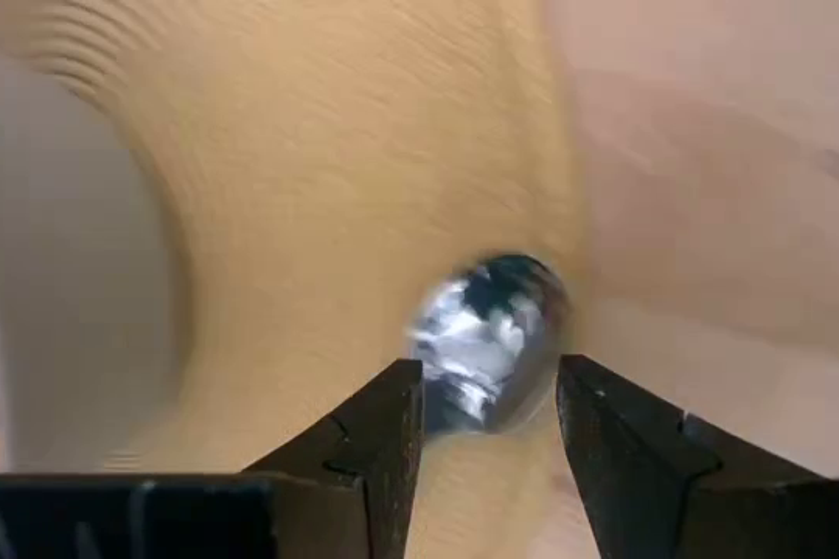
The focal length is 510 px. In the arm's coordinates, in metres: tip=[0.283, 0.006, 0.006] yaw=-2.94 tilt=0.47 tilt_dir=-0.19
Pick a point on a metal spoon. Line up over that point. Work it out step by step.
Metal spoon: at (488, 325)
Where the gripper would land: (509, 355)
Error right in the image ≈ -0.006 m
Error up in the image ≈ 0.007 m
Image right, in the arm's axes = (cos(yaw), sin(yaw)) = (cos(-2.94), sin(-2.94)) = (-0.980, -0.200)
Image up, in the arm's axes = (-sin(yaw), cos(yaw)) = (0.200, -0.980)
Move = error right · image right + error up · image up = -0.006 · (-0.980, -0.200) + 0.007 · (0.200, -0.980) = (0.007, -0.006) m
Goal = tip + move = (0.283, 0.006) + (0.007, -0.006) = (0.290, 0.000) m
Length of the move = √(0.007² + (-0.006)²) = 0.009 m
Lined up before the move (within 0.02 m)? 0.009 < 0.02, so yes
